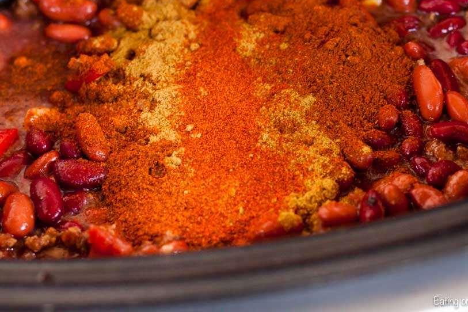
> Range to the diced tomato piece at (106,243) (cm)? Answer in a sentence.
Seen from the camera, the diced tomato piece at (106,243) lies at a depth of 20.8 cm.
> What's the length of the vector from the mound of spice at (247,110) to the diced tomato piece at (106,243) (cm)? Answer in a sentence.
A string stretched from the mound of spice at (247,110) to the diced tomato piece at (106,243) would measure 5.9 cm.
